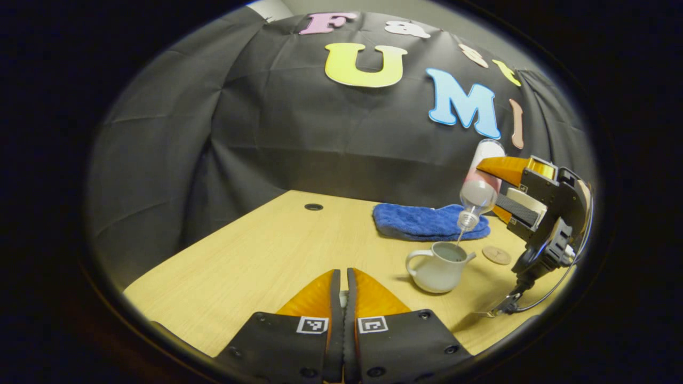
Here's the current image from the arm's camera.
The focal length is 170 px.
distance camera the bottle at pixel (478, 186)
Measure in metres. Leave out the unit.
0.183
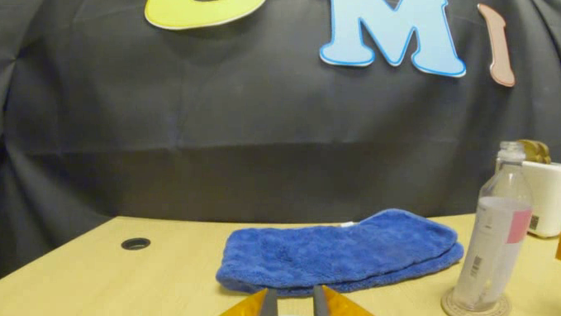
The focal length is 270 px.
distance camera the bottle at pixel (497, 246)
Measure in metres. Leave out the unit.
0.182
